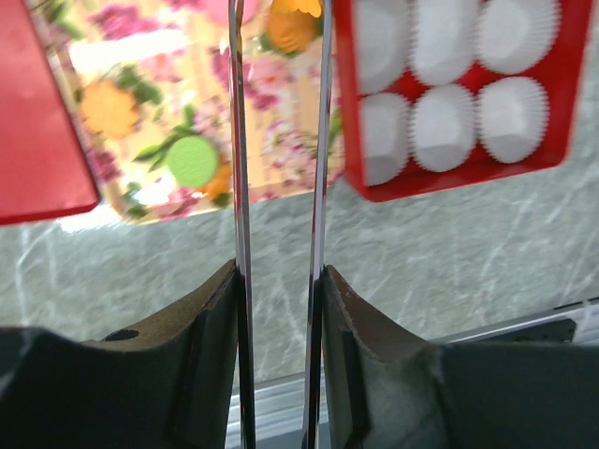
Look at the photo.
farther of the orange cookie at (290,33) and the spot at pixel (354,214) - the spot at pixel (354,214)
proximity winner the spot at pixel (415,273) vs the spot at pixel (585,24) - the spot at pixel (585,24)
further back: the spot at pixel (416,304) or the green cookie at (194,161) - the spot at pixel (416,304)
